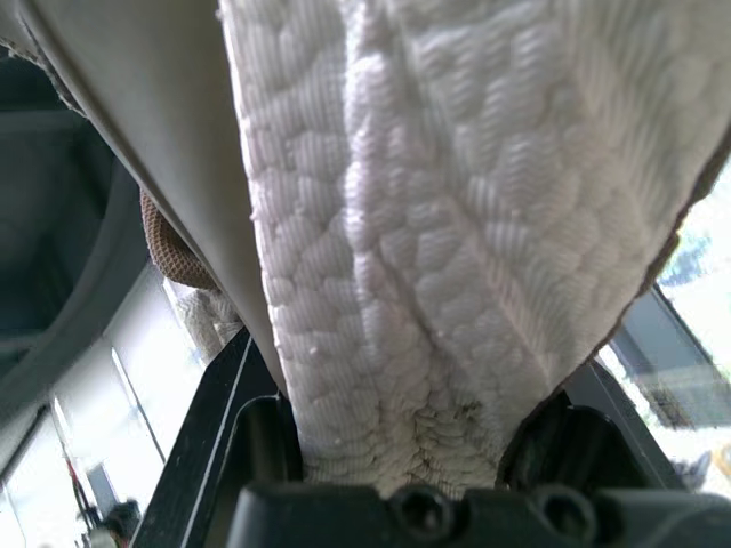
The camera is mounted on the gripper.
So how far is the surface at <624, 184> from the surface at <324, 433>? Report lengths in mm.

Around 58 millimetres, point to point.

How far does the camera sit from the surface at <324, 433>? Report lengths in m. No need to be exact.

Roughly 0.06 metres.

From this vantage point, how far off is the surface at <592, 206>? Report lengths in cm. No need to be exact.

Depth: 7 centimetres.

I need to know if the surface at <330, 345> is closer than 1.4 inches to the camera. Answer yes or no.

No

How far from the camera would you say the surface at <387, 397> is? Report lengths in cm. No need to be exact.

Somewhere near 6 centimetres.

